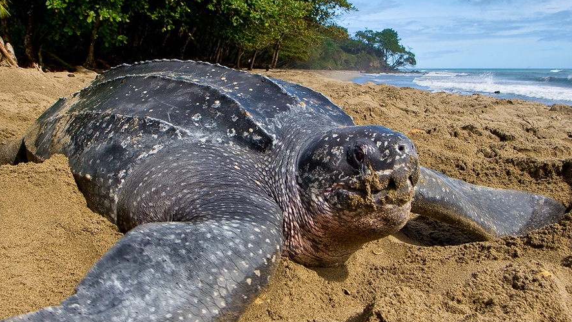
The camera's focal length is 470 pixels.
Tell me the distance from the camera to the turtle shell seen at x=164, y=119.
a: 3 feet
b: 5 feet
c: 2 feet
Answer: b
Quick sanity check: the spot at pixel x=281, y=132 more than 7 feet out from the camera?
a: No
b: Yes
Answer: a
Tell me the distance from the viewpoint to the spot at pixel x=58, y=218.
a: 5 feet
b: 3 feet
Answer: a
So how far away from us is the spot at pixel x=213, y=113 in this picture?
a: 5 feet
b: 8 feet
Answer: a
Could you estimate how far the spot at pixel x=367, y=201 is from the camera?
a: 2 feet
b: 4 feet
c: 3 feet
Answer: b
